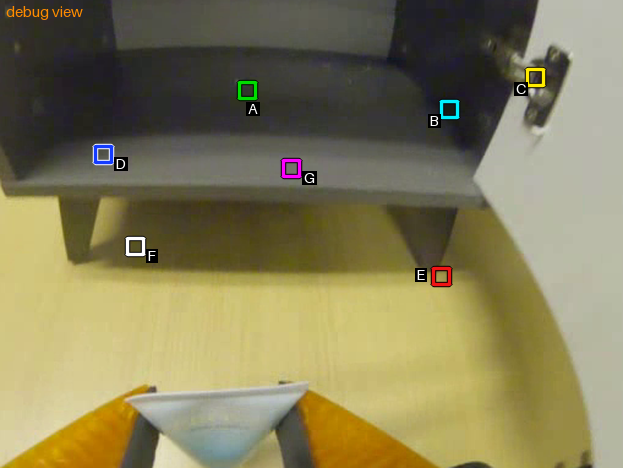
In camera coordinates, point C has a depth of two hundred nine millimetres.
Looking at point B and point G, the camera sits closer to point G.
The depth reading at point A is three hundred fifty-two millimetres.
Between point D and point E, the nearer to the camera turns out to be point D.
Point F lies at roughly three hundred forty-six millimetres from the camera.
